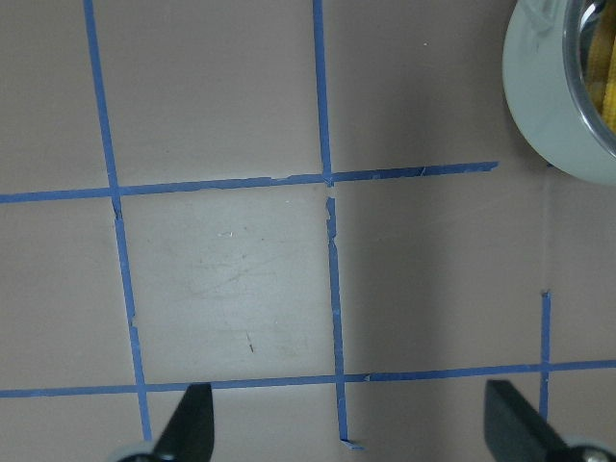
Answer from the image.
end effector approach distance the corn seen at 600,53 (cm) = 28.5
lateral correction for the corn seen at 600,53 (cm; count right as positive) = 26.5
